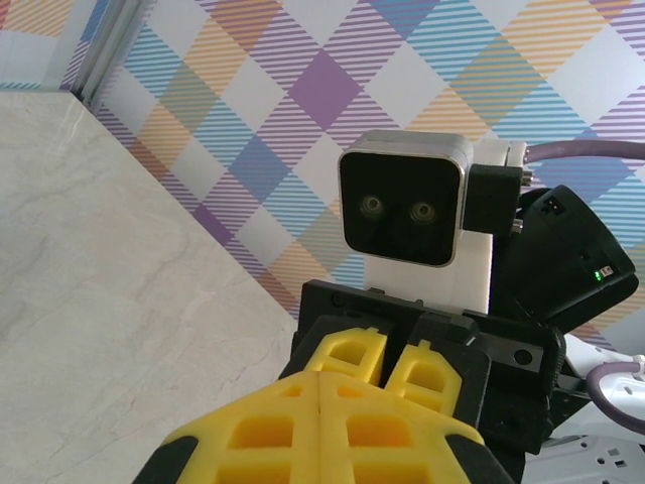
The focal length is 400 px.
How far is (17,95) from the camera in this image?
0.591 metres

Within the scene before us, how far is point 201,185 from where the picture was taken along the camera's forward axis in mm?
748

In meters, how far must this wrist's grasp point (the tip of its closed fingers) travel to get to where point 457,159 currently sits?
0.081

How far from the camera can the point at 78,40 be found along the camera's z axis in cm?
64.8

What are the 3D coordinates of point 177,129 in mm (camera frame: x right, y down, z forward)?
(-256, -210, 726)

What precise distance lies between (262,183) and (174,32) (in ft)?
0.961

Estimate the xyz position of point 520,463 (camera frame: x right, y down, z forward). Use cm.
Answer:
(7.2, 7.8, 13.9)

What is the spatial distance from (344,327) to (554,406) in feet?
0.621

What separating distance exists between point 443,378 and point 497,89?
561mm

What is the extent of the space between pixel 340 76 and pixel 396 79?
0.088m

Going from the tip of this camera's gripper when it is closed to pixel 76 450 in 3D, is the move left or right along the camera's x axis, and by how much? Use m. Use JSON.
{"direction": "left", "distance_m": 0.217}

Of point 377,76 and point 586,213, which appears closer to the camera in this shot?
point 586,213

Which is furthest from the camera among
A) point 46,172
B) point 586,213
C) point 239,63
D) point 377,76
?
point 239,63

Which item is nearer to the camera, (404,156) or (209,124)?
(404,156)

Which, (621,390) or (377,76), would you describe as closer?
(621,390)

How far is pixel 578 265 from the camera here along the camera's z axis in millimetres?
188

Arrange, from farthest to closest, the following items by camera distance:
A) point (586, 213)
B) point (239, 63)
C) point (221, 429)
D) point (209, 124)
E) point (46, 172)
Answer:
1. point (209, 124)
2. point (239, 63)
3. point (46, 172)
4. point (586, 213)
5. point (221, 429)

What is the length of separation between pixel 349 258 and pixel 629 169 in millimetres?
436

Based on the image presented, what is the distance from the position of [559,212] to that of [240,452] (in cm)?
19.6

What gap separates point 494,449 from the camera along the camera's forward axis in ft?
0.469

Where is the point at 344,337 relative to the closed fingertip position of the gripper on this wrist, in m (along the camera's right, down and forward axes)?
(0.008, -0.004, 0.040)

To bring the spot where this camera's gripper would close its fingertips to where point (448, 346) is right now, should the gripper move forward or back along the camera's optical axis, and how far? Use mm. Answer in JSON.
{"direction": "forward", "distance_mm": 31}

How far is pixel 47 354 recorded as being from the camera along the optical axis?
0.387 meters

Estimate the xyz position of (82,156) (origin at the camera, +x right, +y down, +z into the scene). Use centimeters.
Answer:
(-35.8, -13.2, 59.9)

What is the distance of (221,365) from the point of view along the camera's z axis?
0.521 m

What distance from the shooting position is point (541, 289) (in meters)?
0.196

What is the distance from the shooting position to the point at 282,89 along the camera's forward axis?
647 millimetres
